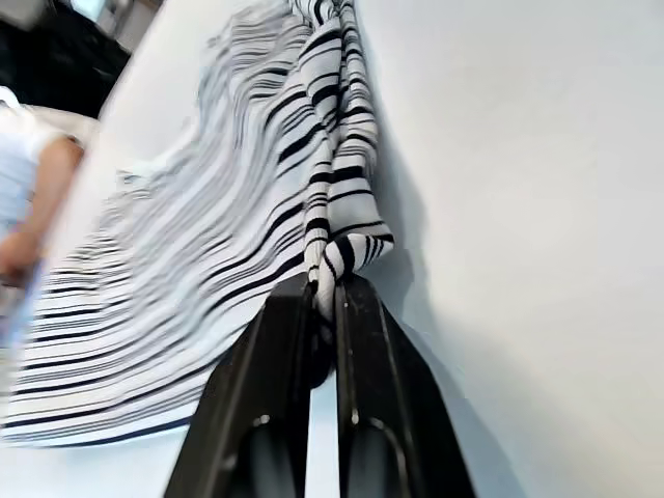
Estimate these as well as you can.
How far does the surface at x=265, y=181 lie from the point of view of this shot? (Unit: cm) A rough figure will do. The camera is 16 cm from the surface at x=265, y=181.
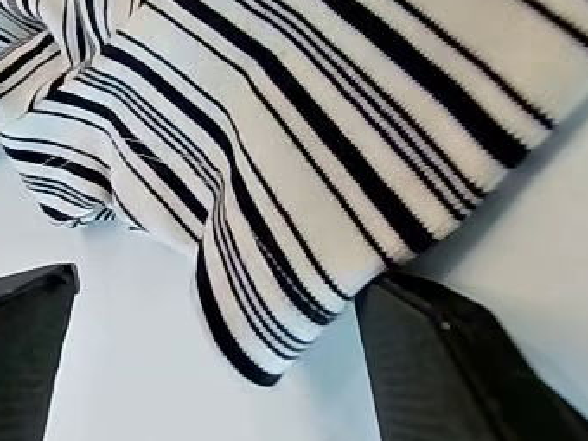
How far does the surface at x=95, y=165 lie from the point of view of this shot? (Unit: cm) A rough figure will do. The camera is 14 cm from the surface at x=95, y=165.
